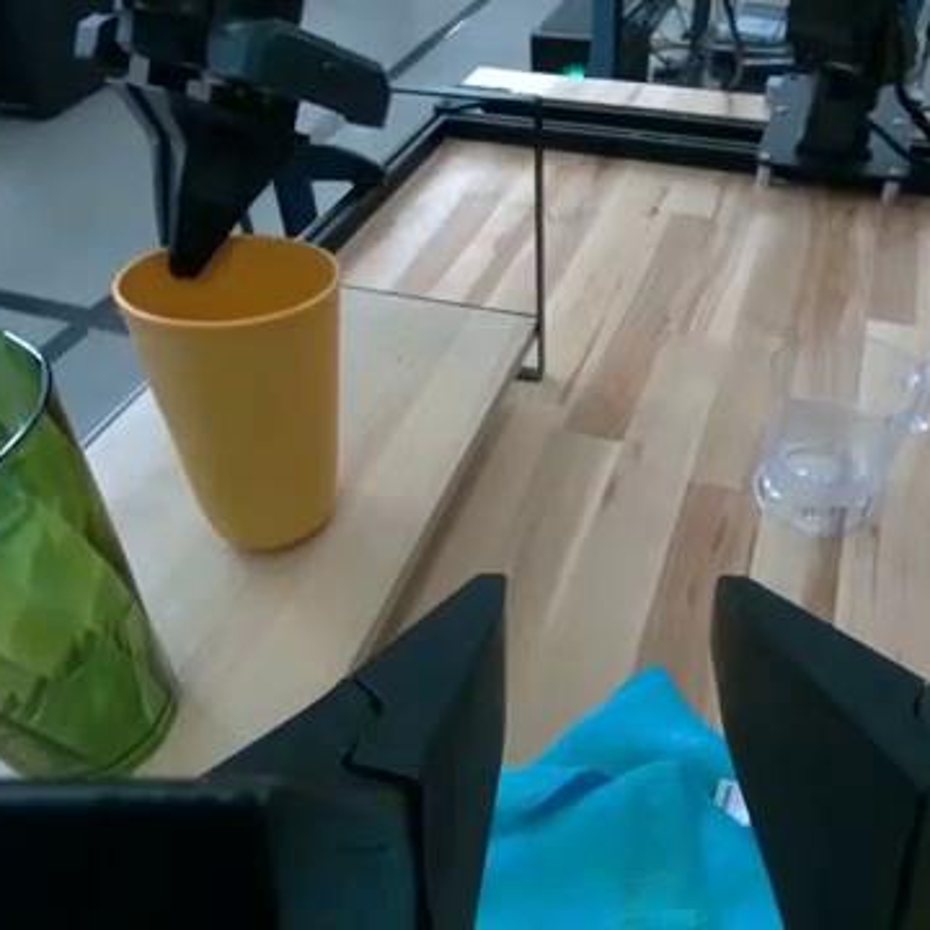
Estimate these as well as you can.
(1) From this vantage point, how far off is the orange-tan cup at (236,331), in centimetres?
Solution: The camera is 30.4 cm from the orange-tan cup at (236,331).
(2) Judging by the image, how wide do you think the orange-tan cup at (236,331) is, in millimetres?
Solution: I'd say 71 mm.
